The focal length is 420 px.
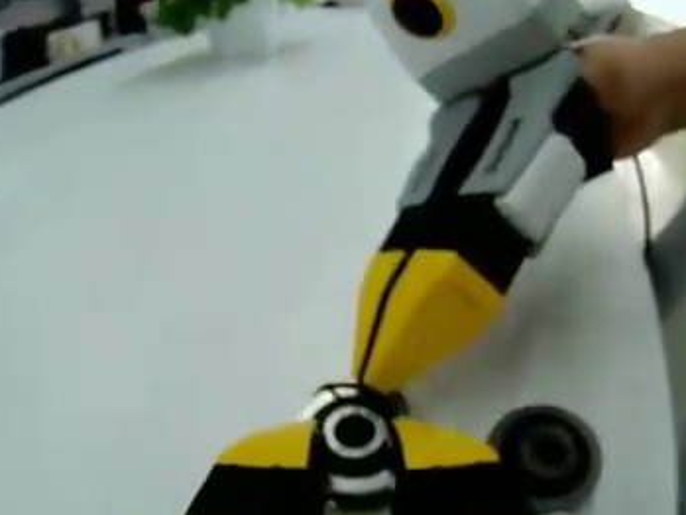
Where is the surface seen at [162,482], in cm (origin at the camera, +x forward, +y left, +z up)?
(12.6, 6.5, -8.2)

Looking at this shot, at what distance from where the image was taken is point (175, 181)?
309 millimetres

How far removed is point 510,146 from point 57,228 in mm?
303

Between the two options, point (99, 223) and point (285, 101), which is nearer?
point (99, 223)

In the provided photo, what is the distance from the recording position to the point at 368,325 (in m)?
0.14

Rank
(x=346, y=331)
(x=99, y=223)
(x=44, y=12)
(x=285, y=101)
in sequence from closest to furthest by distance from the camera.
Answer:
(x=346, y=331) → (x=99, y=223) → (x=285, y=101) → (x=44, y=12)

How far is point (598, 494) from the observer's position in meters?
0.11

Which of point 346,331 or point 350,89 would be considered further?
point 350,89

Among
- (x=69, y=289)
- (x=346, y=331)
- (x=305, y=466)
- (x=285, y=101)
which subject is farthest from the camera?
(x=285, y=101)

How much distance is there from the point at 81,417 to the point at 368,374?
124mm

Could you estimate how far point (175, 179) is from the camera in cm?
31.2

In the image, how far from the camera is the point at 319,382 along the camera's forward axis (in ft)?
0.54

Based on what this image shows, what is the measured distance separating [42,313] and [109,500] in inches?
5.01

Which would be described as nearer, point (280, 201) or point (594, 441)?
point (594, 441)

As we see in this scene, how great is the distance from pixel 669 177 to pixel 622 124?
0.22 meters

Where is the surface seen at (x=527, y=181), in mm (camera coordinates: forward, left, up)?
(114, -55, 22)

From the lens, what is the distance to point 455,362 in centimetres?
16.8

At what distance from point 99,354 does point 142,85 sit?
60.4cm

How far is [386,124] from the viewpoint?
1.262ft

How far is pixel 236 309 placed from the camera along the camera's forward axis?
19.7cm

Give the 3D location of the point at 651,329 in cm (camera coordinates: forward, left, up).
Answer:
(16.9, -15.6, -3.9)

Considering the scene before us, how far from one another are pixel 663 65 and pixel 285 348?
0.22 metres

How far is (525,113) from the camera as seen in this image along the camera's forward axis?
128 millimetres
